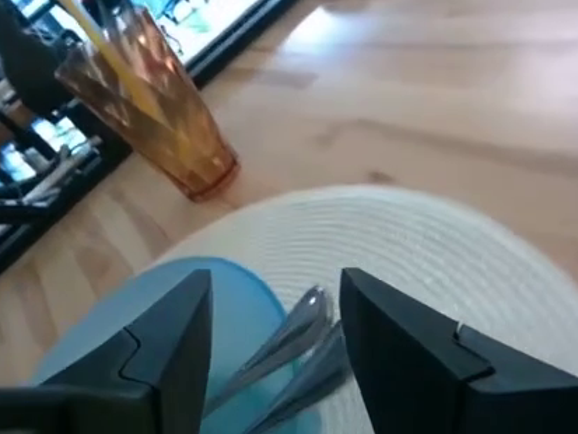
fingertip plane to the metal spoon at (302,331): 48 mm.
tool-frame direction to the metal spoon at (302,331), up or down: Down.
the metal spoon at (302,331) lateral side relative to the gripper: Right.
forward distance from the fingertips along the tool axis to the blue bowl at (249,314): 94 mm.
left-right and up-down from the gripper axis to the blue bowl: Left 7 mm / down 67 mm.
